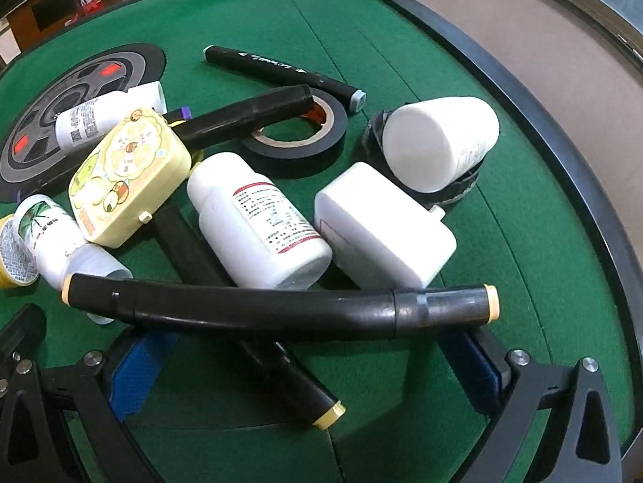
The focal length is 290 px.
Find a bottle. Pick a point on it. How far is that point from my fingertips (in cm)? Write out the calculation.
Where the fingertips would meet: at (309, 289), depth ≈ 12.9 cm
Bottle: at (259, 237), depth ≈ 9.2 cm
Ahead = object depth - fingertip depth = 9.2 - 12.9 = -3.7 cm
Right of the fingertips ≈ -1.6 cm
Down from the fingertips ≈ -2.8 cm
Total distance = √(ahead² + right² + down²) = √((-3.7)² + (-1.6)² + (-2.8)²) = 4.9 cm
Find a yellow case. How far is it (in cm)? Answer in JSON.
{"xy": [139, 162], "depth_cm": 11.0}
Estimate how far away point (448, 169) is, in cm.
9.1
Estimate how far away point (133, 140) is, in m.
0.11
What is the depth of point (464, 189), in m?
0.12
